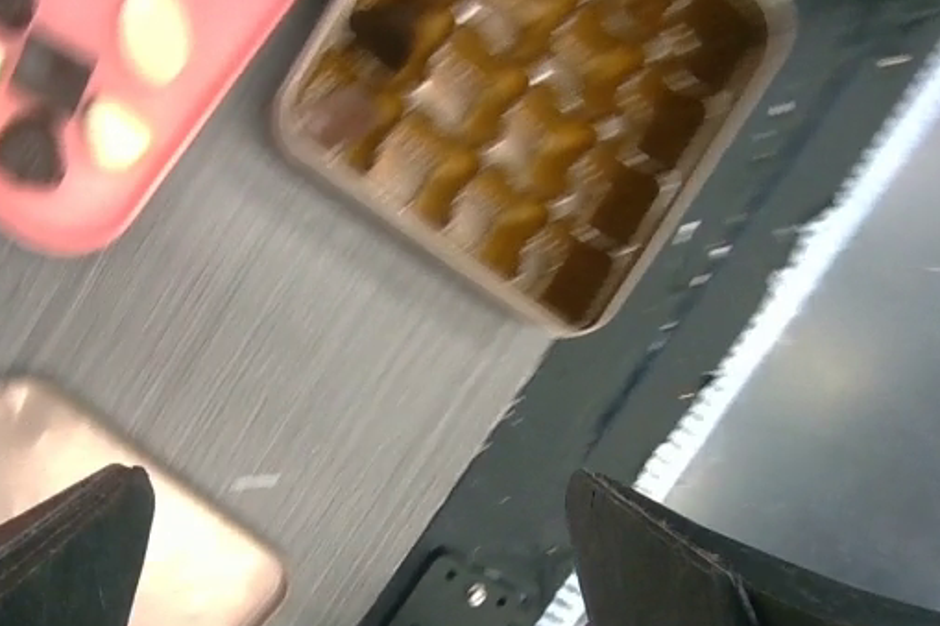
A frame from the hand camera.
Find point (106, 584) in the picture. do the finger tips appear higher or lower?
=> higher
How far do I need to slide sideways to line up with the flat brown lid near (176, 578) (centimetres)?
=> 10.0 to the left
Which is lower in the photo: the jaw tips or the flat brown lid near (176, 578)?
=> the flat brown lid near (176, 578)
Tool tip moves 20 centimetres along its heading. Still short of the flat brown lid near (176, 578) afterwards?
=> no
